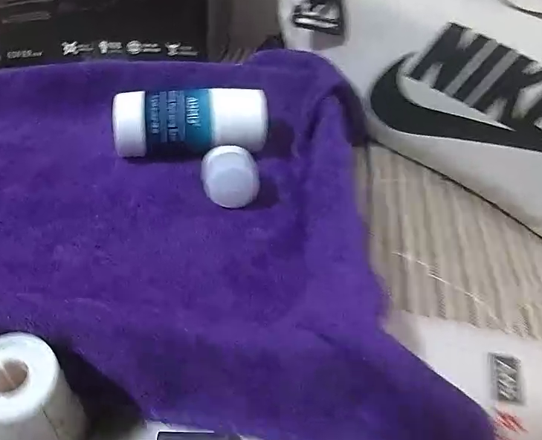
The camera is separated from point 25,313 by 112 millimeters.
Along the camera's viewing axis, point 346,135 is 217 millimeters out.
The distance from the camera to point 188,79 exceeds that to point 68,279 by 108 millimeters.
